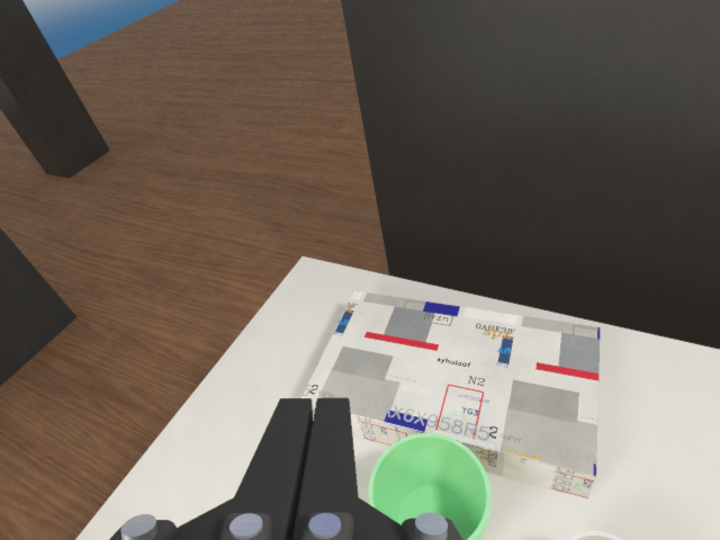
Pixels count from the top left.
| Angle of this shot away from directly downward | 48° |
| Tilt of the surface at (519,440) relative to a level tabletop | 0° |
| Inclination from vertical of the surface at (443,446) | 3° |
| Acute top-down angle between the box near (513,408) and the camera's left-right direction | 20° |
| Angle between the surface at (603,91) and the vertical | 0° |
